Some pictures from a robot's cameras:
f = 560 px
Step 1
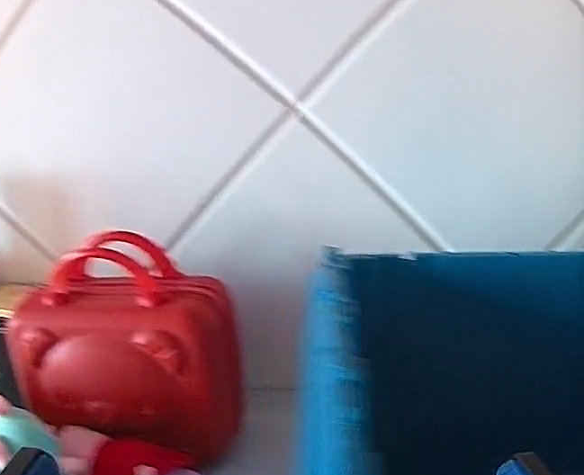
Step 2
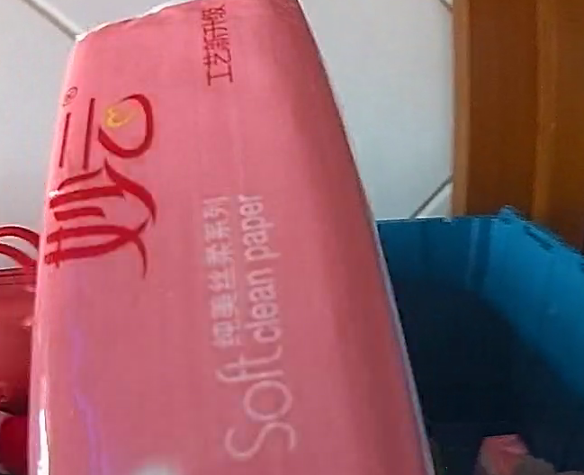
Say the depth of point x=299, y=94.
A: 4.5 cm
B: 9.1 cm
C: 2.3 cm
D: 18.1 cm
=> B
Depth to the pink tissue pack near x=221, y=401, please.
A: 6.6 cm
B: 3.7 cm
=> A
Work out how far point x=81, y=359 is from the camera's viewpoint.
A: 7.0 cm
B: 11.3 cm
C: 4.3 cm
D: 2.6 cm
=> A
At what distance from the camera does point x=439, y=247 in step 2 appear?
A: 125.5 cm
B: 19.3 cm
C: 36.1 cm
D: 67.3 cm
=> D
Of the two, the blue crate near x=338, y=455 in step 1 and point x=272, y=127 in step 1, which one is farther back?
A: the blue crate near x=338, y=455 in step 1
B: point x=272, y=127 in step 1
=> B
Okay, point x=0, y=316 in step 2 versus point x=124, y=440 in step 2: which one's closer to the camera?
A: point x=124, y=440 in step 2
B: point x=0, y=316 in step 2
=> A
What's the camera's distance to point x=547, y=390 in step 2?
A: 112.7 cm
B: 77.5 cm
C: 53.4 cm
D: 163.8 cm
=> C
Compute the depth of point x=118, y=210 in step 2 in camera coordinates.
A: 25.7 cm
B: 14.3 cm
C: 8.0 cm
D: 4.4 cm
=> C
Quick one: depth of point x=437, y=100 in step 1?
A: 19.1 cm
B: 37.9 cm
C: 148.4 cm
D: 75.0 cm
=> D
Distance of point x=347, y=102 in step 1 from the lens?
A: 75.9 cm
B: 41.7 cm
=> A
